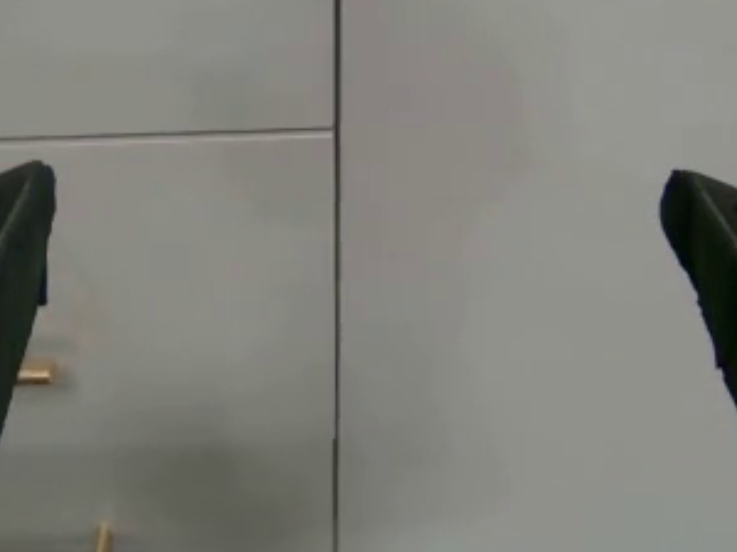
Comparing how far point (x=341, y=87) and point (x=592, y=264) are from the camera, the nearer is point (x=341, y=87).
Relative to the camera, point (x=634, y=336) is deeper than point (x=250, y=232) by 0.098 metres.
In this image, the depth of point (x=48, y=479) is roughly 0.493 metres.
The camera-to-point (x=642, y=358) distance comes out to 0.465 metres.
